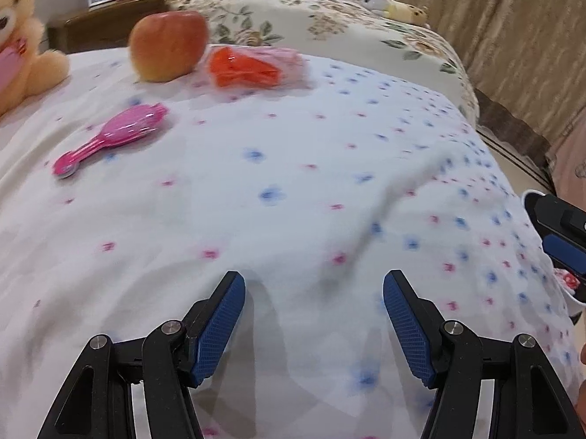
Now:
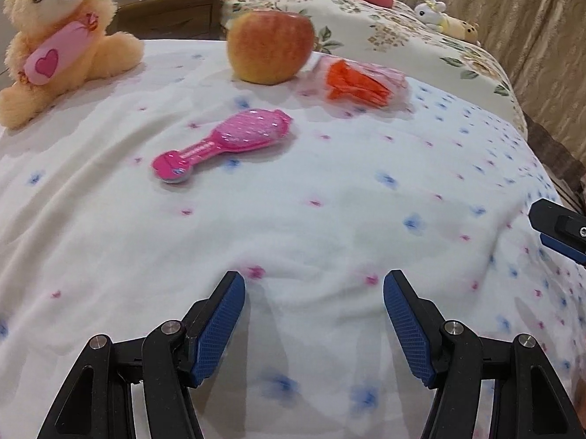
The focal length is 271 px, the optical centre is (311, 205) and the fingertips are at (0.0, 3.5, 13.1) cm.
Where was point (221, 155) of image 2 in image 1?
[103, 150]
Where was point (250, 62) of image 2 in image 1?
[145, 63]
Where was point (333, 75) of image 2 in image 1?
[216, 62]
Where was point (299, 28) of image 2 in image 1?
[185, 25]
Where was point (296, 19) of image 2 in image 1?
[186, 16]
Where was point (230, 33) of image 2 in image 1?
[130, 40]
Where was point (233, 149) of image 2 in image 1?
[110, 144]
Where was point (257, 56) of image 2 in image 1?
[149, 57]
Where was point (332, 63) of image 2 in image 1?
[216, 51]
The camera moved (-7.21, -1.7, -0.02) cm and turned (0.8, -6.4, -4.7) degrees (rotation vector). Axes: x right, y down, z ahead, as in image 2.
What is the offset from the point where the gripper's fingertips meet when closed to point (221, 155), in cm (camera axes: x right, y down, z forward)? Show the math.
In image 1: (103, 150)
Lens distortion: too large to triangulate
Depth by eye ≈ 17.2 cm
Right of the camera ≈ -6.0 cm
Down from the camera ≈ -3.4 cm
Offset = (right, down, depth) - fingertips = (-6.0, -3.4, 17.2) - (0.0, 3.5, 13.1) = (-6.0, -6.9, 4.1) cm
Between the fingers? no
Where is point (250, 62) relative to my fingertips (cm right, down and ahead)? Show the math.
In image 1: (145, 63)
Lens distortion: too large to triangulate
Depth by eye ≈ 22.3 cm
Right of the camera ≈ -5.7 cm
Down from the camera ≈ -13.4 cm
Offset = (right, down, depth) - fingertips = (-5.7, -13.4, 22.3) - (0.0, 3.5, 13.1) = (-5.7, -16.9, 9.2) cm
Between the fingers? no
